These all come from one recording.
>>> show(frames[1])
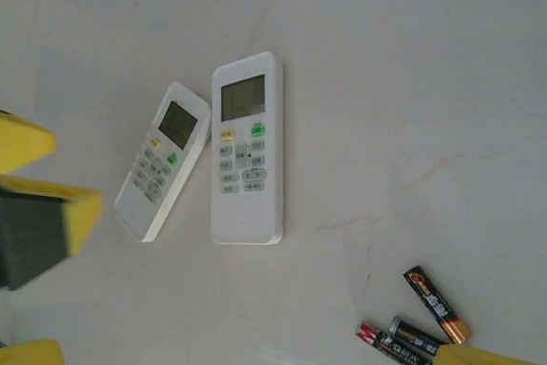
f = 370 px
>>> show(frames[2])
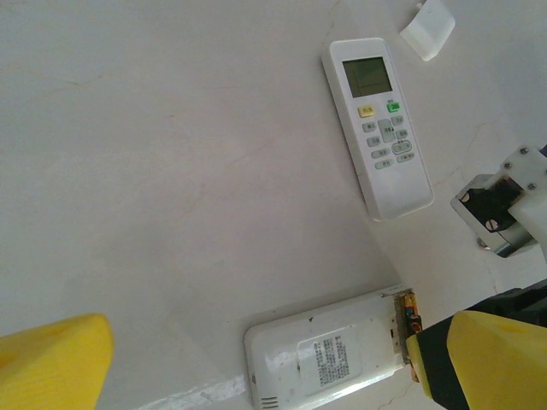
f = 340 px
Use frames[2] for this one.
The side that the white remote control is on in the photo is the right.
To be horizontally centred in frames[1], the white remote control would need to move right.
